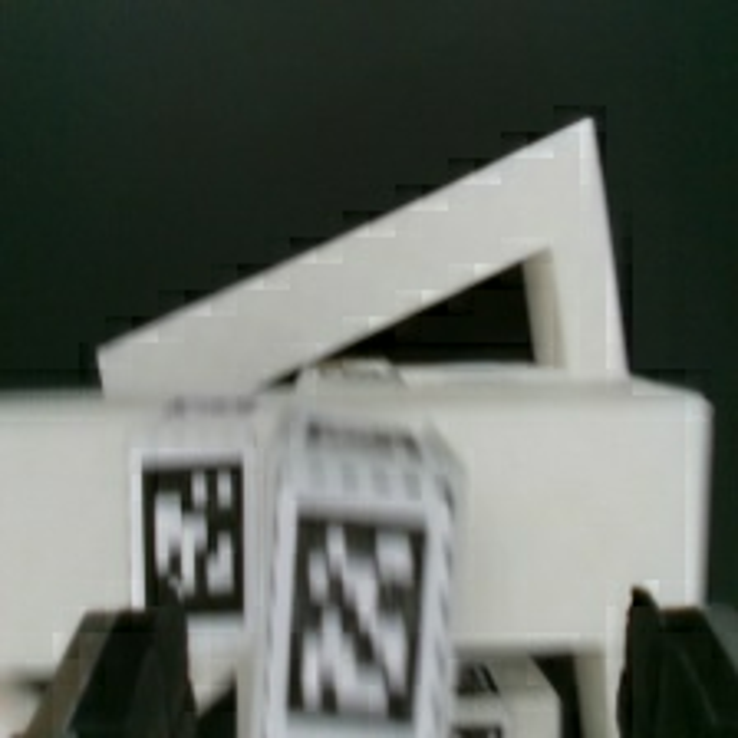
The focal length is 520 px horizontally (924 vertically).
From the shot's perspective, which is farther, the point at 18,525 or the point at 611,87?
the point at 611,87

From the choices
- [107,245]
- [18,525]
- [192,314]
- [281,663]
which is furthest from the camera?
[107,245]

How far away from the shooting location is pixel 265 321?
0.173 metres

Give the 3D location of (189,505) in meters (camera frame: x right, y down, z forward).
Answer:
(-0.038, 0.016, 0.107)

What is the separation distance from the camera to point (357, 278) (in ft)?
0.572

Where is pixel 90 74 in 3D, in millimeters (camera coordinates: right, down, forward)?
(-106, -61, 195)

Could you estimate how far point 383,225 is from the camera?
0.573ft

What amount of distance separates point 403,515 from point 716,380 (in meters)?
0.193

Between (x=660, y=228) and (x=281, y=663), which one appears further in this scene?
(x=660, y=228)

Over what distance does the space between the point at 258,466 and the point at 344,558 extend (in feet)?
0.115

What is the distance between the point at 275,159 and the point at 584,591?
5.53 inches

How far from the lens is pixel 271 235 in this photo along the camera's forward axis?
0.202 meters

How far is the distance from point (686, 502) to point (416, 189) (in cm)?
11.8

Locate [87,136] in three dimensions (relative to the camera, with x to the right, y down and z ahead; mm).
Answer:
(-108, -48, 196)

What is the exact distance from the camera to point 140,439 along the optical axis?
0.106 meters

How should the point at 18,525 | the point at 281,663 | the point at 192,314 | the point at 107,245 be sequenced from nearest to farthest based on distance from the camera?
the point at 281,663, the point at 18,525, the point at 192,314, the point at 107,245

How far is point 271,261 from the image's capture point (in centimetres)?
20.2

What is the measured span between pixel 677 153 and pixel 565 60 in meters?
0.051

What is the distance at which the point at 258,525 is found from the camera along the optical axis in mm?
108

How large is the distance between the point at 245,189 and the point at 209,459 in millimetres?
106

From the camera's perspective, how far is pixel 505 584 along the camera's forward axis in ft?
0.368

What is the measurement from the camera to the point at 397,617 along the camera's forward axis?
79mm

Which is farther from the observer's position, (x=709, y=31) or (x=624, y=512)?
(x=709, y=31)
